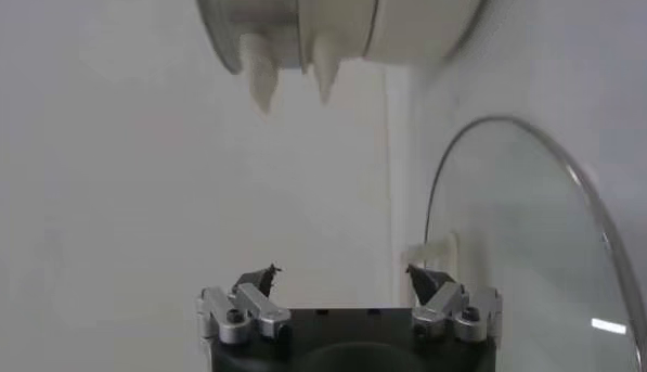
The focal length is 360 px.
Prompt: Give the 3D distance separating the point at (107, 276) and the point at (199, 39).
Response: It's about 17 inches.

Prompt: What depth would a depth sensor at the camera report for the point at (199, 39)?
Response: 25 inches or so.

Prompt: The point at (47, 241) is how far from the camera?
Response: I'd say 23 inches.

